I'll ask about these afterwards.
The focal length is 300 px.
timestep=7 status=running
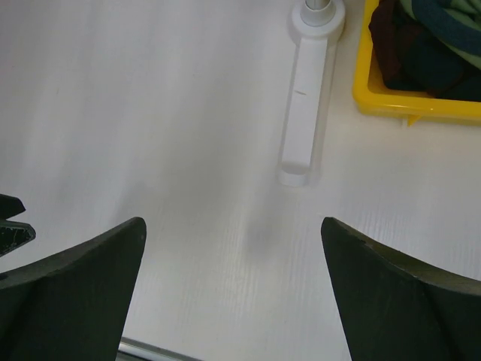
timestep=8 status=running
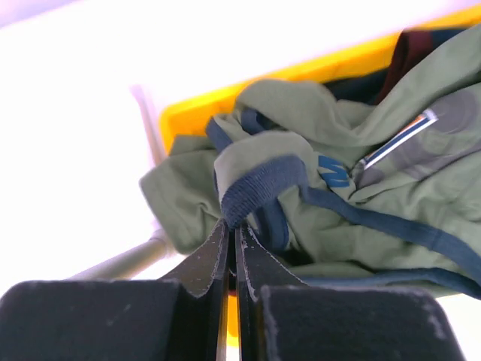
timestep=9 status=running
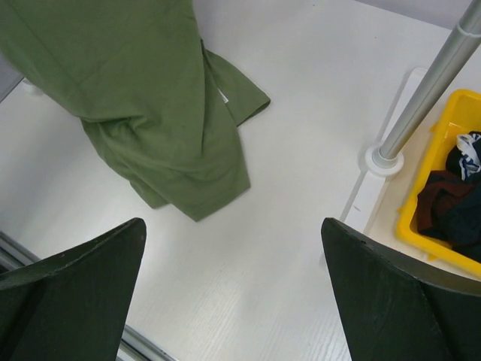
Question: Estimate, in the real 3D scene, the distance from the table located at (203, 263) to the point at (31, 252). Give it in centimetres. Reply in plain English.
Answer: Close to 27.4 cm.

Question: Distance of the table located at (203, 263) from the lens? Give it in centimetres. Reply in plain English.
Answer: 42.7 cm, roughly.

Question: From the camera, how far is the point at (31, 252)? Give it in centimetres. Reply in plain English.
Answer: Roughly 45.5 cm.

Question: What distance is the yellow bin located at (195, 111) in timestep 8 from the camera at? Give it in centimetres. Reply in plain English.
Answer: Approximately 29.2 cm.

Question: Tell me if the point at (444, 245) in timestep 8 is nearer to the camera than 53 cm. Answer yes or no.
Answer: Yes.

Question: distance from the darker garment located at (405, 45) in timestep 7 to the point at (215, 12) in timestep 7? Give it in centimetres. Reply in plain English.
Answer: ~22.1 cm

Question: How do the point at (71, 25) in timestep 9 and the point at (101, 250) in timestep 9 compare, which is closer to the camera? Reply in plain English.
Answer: The point at (101, 250) in timestep 9, by the look of it.

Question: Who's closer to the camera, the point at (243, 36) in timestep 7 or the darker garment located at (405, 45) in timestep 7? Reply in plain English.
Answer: Should be the darker garment located at (405, 45) in timestep 7.

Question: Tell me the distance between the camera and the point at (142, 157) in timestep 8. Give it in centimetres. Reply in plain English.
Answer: I'd estimate 33.7 cm.

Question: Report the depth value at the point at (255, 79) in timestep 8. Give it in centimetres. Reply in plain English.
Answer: It's roughly 28.2 cm from the lens.

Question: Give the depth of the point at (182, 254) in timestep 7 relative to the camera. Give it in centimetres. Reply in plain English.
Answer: Maybe 32.6 cm.

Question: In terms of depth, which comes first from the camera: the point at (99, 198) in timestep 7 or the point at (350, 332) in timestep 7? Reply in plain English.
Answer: The point at (350, 332) in timestep 7, I think.

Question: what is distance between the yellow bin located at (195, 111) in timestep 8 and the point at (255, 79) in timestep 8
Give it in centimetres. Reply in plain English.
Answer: Around 6.6 cm.

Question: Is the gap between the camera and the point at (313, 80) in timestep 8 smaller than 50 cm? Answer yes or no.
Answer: Yes.

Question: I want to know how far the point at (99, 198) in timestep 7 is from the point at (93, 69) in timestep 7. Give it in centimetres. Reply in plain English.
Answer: Close to 17.1 cm.

